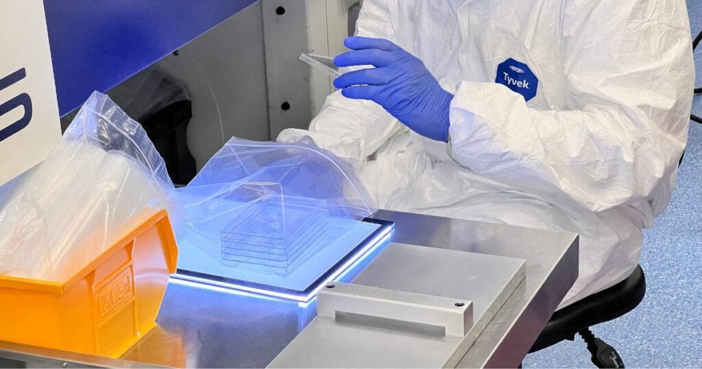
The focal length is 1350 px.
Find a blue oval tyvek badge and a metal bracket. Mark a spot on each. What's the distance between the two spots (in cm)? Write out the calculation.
Blue oval tyvek badge: pixel (517, 78), depth ≈ 193.3 cm
Metal bracket: pixel (397, 306), depth ≈ 138.7 cm
Gap across the image ≈ 33.8 cm
Depth gap = 193.3 − 138.7 = 54.6 cm
Straight-line distance = √(gap across the image² + depth gap²) = √(33.8² + 54.6²) = 64.2 cm
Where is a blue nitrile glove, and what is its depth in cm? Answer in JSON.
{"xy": [396, 86], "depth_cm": 177.7}
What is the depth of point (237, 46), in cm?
226.5
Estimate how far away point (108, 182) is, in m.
1.40
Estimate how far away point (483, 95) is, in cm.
174.8
